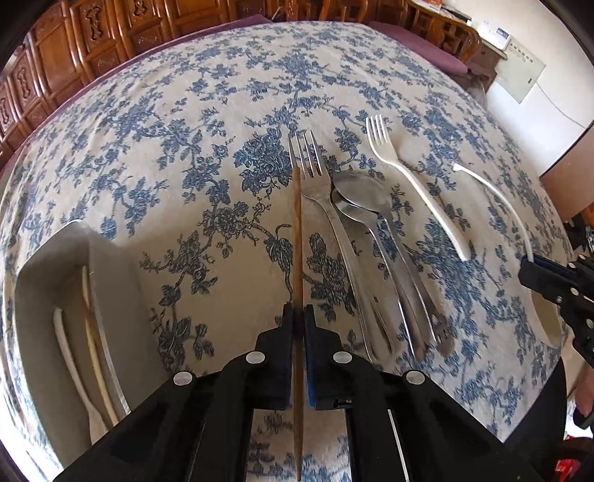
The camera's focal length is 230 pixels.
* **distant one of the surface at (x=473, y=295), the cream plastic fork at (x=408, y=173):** The cream plastic fork at (x=408, y=173).
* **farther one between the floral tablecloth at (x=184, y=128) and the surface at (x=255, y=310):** The floral tablecloth at (x=184, y=128).
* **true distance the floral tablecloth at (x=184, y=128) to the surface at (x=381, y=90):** 245 millimetres.
